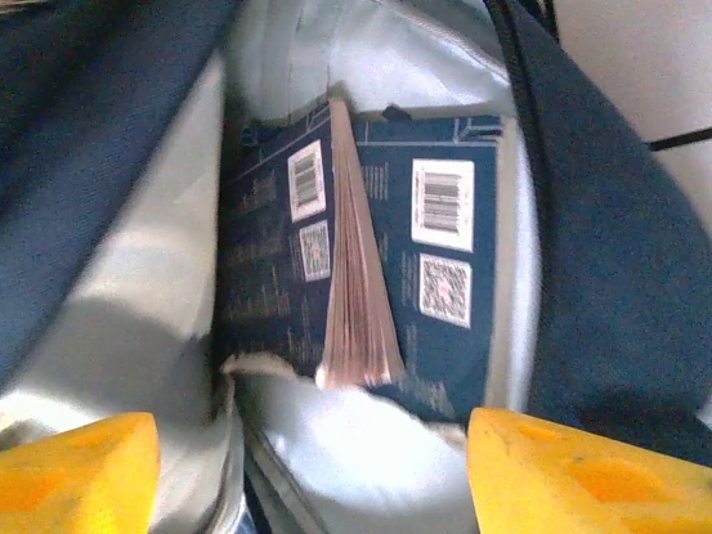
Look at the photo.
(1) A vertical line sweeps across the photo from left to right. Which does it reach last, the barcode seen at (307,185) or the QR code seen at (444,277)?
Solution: The QR code.
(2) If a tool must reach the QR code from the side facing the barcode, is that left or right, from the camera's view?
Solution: Left.
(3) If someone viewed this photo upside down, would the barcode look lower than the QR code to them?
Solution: Yes.
